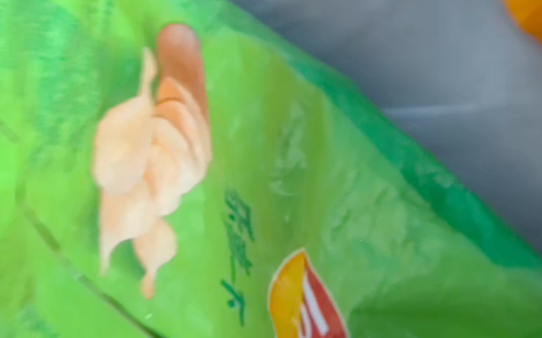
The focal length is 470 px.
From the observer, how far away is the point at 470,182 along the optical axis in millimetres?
79

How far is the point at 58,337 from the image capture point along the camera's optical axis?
0.191 meters

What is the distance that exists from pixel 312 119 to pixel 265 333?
50mm

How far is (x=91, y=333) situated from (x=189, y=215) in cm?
7.8

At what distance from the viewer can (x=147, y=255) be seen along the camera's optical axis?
0.471 ft

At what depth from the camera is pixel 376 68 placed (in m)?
0.091

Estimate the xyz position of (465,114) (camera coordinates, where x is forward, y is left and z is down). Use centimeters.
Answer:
(7.9, -3.4, -0.9)

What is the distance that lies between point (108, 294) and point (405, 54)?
126 mm

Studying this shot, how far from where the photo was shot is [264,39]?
0.101 metres

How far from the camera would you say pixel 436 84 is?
83 millimetres

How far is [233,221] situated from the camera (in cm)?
11.3

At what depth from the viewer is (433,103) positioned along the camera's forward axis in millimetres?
84

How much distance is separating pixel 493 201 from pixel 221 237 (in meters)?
0.065

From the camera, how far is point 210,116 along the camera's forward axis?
115mm

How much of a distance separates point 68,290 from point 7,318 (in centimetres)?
6.6

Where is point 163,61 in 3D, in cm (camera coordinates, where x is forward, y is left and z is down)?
(12.7, 2.7, -2.6)

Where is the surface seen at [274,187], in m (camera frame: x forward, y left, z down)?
(0.100, -0.001, 0.004)
